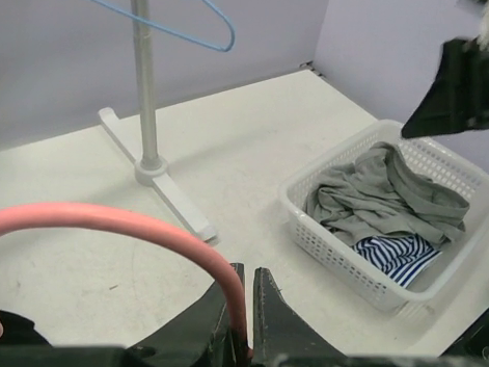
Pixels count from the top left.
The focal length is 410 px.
(1) Is the white perforated plastic basket at (432, 160) small enough across to fit a 20 inches opening? Write 1 for yes and 0 for no.
Solution: 1
(2) Camera-to-striped cloth at (402, 257) range in inches?
Solution: 23.6 inches.
